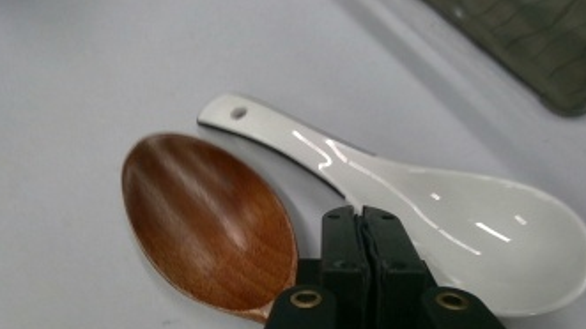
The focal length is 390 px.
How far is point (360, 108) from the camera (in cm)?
14.7
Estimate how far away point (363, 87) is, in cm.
15.1
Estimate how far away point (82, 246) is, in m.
0.130
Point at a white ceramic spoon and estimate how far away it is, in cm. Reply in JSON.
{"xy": [501, 241], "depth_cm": 10.8}
